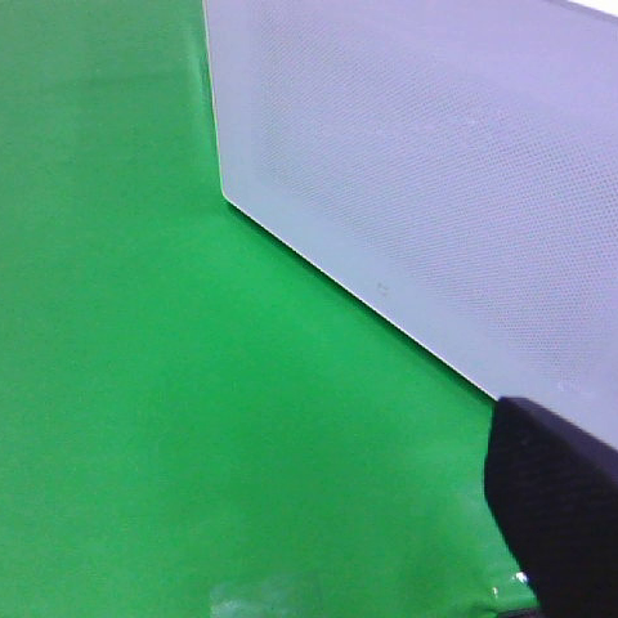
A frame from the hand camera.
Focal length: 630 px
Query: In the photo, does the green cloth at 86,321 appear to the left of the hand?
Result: Yes.
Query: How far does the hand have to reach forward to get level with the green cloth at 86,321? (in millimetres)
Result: 342mm.
